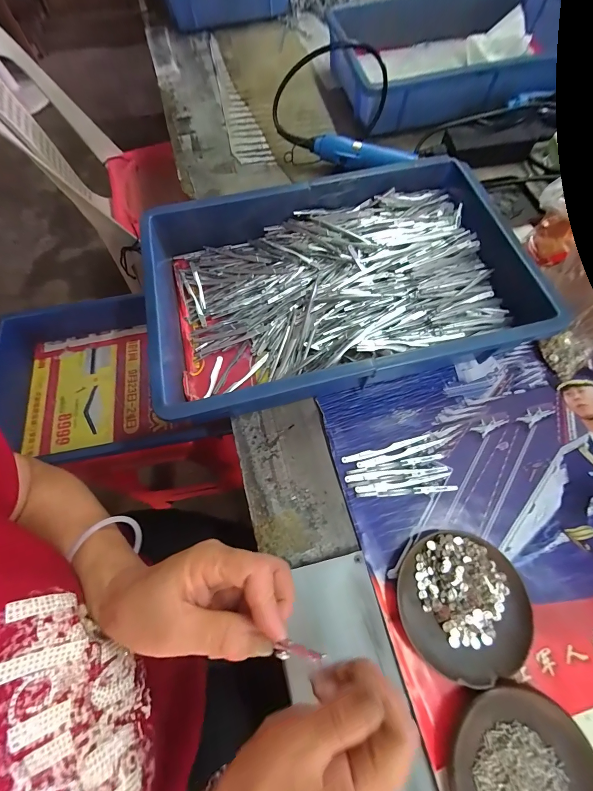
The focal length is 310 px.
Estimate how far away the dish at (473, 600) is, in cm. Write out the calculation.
Opposite edges: (466, 532), (467, 686)
Actual span ≈ 14.1 cm
Span in pixels = √((467 - 466)² + (686 - 532)²) = 154 px
Depth = focal length · actual span / span in pixels = 310 · 14.1 / 154 = 28.4 cm
